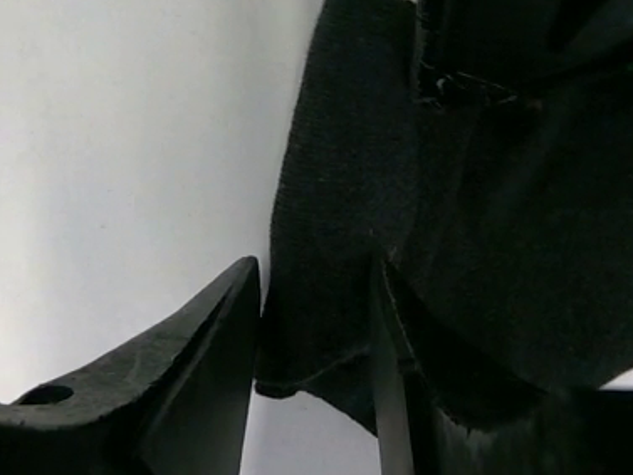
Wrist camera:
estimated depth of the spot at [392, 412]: 3.8 in.
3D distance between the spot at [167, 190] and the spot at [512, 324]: 3.5 in.
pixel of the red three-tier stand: Not found.
